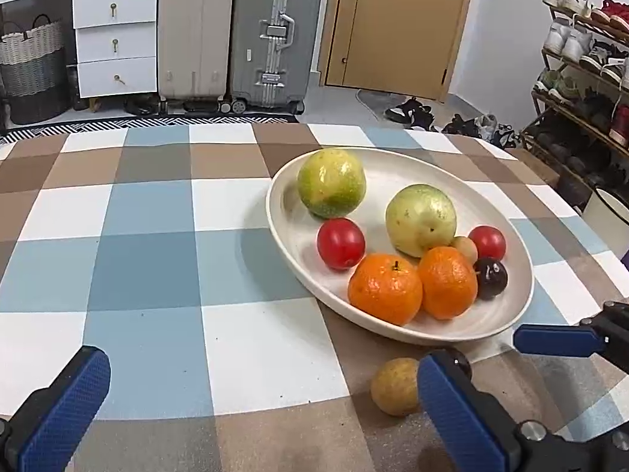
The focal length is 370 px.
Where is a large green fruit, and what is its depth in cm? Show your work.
Pixel: (331, 181)
Endpoints: (297, 183), (365, 183)
Span in pixels = 365 - 297 = 68 px
Real span: about 5.3 cm
Distance = focal length * real span / span in pixels = 370 * 5.3 / 68 = 28.8 cm
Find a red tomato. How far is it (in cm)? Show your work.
Pixel: (341, 244)
Endpoints: (341, 218), (341, 270)
Span in pixels = 270 - 218 = 52 px
Real span: about 3.6 cm
Distance = focal length * real span / span in pixels = 370 * 3.6 / 52 = 25.6 cm
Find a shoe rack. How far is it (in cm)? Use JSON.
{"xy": [568, 111], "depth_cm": 121.6}
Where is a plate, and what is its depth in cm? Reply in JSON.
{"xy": [294, 228], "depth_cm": 28.7}
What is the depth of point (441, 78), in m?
2.28
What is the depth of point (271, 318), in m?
0.23
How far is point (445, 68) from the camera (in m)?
2.23
